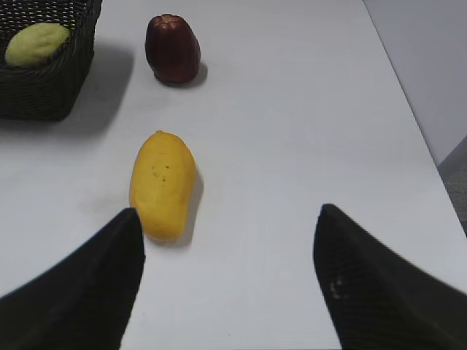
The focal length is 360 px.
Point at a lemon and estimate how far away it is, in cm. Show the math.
Position in the image: (36, 44)
Opposite edges: (6, 61), (64, 27)
Apparent size = sqrt((64 - 6)**2 + (61 - 27)**2) = 67 px
Real size ~ 8.5 cm
Distance from the camera = focal length * real size / apparent size = 360 * 8.5 / 67 = 45.7 cm
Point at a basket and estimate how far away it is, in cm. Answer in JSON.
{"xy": [51, 95], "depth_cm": 40.9}
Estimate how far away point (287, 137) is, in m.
0.44
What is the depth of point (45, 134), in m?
0.45
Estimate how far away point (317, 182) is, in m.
0.40
